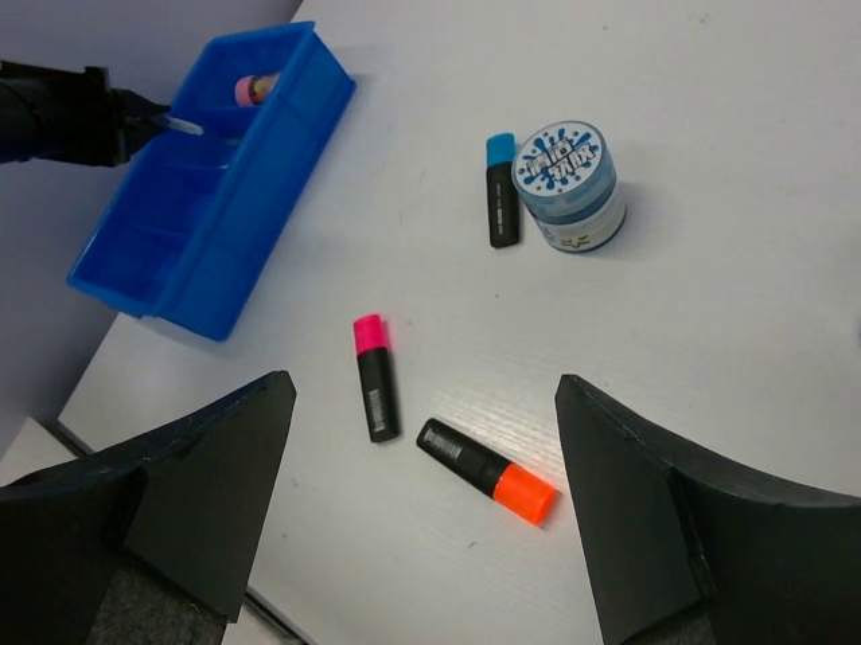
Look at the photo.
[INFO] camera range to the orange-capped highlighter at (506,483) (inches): 13.0
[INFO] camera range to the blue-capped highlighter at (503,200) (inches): 16.7
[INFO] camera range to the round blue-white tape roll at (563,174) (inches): 13.4
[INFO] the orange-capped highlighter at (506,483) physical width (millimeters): 26
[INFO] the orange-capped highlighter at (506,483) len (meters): 0.105
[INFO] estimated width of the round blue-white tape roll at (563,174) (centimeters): 6.0
